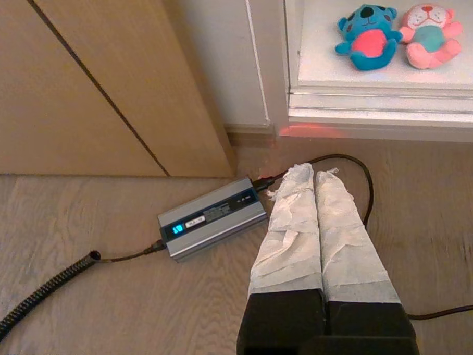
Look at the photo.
[request] Is the teal-blue plush toy at <369, 46> less or more of a hazard to an arm working on the right side of the view than to one on the left?
A: less B: more
[reply] B
[request] To slide the pink plush toy at <429, 29> toward the centre of the photo, which side of it should I push, right or left?
A: right B: left
[reply] A
